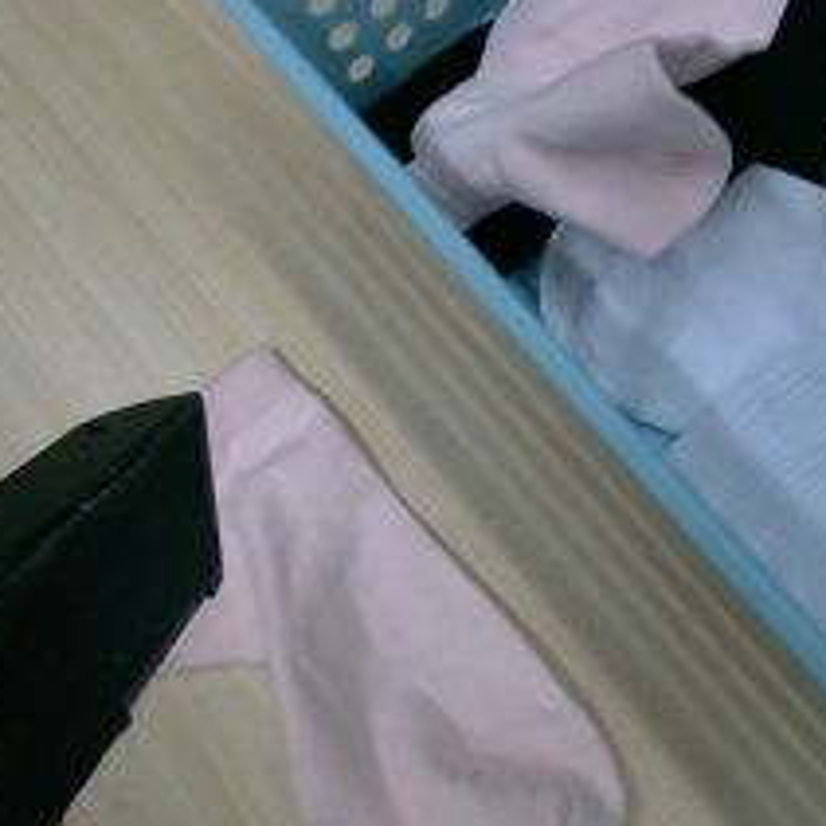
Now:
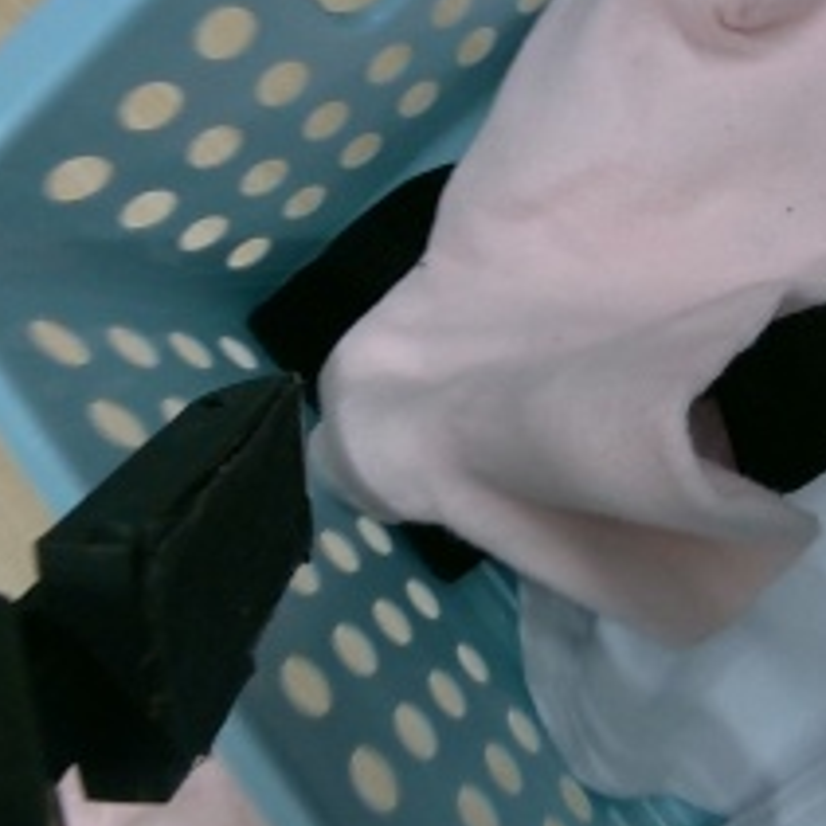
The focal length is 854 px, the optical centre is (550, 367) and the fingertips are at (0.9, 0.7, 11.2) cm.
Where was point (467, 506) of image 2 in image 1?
[522, 162]
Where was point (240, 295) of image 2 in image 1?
[353, 101]
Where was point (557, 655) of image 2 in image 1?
[570, 309]
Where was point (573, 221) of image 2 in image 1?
[575, 38]
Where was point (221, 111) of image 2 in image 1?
out of view
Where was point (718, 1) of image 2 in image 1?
out of view
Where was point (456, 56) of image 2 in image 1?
out of view
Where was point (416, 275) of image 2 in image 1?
[473, 80]
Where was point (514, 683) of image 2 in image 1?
[542, 330]
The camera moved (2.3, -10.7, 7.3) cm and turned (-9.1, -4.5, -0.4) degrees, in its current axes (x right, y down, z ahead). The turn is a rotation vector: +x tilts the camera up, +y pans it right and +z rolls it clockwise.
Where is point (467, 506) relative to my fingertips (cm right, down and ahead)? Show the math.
In image 1: (522, 162)
Lens distortion: small
Corrected for the turn = (522, 162) rotated by (9.1, 4.5, 0.4) degrees = (592, 11)
Disparity in y = 11 − 506 = -495 px
Pixels from centre = 11 − 367 = -356 px
Depth = (focal length × move down − pixels from centre × move ahead) / disparity = (854 × (-10.7) − (-356) × 7.3) / (-495) = (-9137.8 − (-2598.8)) / (-495) = -6539 / (-495) = 13.2 cm
Right of the camera = (x − centre x) × depth / focal length = (467 − 550) × 13.2 / 854 = -1.3 cm
Down from the camera = (y − centre y) × depth / focal length = (506 − 367) × 13.2 / 854 = 2.1 cm
Offset = (right, down, depth) − fingertips = (-1.3, 2.1, 13.2) − (0.9, 0.7, 11.2) = (-2.2, 1.4, 2.0) cm
Between the fingers? no
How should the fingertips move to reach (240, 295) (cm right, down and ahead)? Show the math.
In image 1: (353, 101)
Lens distortion: small
Corrected for the turn = (353, 101) rotated by (9.1, 4.5, 0.4) degrees = (415, -53)
Disparity in y = -53 − 295 = -348 px
Pixels from centre = -53 − 367 = -420 px
Depth = (focal length × move down − pixels from centre × move ahead) / disparity = (854 × (-10.7) − (-420) × 7.3) / (-348) = (-9137.8 − (-3066)) / (-348) = -6071.8 / (-348) = 17.4 cm
Right of the camera = (x − centre x) × depth / focal length = (240 − 550) × 17.4 / 854 = -6.3 cm
Down from the camera = (y − centre y) × depth / focal length = (295 − 367) × 17.4 / 854 = -1.5 cm
Offset = (right, down, depth) − fingertips = (-6.3, -1.5, 17.4) − (0.9, 0.7, 11.2) = (-7.2, -2.2, 6.2) cm
Between the fingers? no
